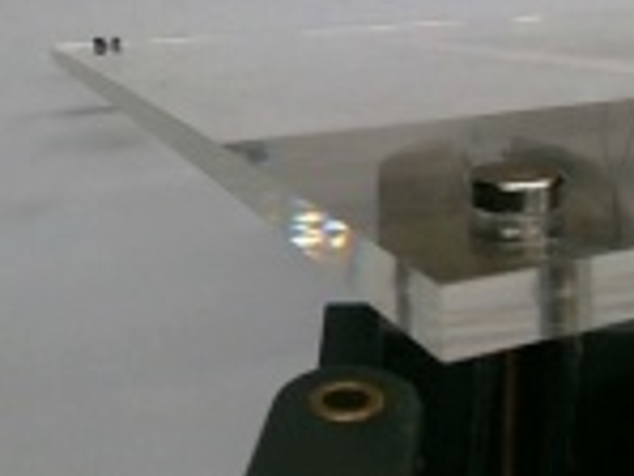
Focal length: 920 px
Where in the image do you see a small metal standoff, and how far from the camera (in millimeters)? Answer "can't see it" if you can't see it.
[516, 197], 85 millimetres
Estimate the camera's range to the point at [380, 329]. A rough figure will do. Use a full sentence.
The picture puts the point at [380, 329] at a depth of 88 millimetres.
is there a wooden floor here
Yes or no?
no
